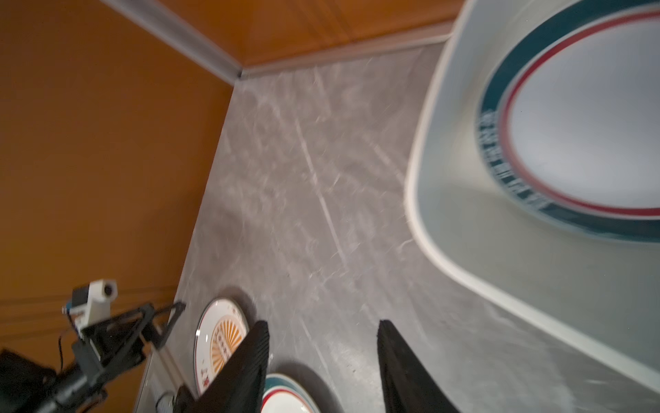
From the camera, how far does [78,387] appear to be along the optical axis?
1.053 feet

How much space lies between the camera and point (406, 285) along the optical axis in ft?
0.95

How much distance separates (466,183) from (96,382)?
20.28 inches

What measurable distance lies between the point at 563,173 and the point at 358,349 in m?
0.28

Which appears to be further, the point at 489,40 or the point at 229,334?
the point at 229,334

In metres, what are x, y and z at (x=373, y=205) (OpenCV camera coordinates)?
(0.074, 0.007, 0.335)

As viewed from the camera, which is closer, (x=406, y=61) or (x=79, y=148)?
(x=406, y=61)

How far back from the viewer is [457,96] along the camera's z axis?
235 mm

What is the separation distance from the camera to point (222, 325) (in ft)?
1.59

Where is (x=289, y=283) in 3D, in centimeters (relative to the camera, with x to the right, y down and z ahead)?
(-5.7, 13.6, 40.4)

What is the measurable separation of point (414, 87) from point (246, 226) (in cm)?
40.2

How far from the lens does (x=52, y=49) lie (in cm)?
43.5

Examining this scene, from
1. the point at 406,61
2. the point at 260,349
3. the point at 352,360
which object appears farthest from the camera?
the point at 406,61

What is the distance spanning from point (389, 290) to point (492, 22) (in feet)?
0.97

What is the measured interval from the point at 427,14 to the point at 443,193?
10.14 inches

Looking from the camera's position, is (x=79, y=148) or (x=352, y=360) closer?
(x=352, y=360)

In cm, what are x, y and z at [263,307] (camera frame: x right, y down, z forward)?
(-11.1, 18.8, 43.2)

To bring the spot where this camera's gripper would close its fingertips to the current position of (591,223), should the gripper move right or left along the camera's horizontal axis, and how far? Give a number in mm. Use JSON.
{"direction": "right", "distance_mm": 206}

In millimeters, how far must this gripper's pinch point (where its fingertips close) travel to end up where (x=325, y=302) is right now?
277

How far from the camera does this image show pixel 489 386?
0.744 feet

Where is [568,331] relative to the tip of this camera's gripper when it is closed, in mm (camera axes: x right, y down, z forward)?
(152, 25, 47)

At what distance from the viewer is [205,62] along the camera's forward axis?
619 mm

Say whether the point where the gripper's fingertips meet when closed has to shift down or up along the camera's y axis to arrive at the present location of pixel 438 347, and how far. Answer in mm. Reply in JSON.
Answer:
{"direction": "down", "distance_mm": 103}

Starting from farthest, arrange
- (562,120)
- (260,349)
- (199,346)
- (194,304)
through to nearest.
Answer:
(194,304), (199,346), (562,120), (260,349)

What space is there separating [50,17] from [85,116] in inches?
6.37

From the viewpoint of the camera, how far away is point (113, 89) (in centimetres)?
50.6

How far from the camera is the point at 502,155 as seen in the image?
0.22 m
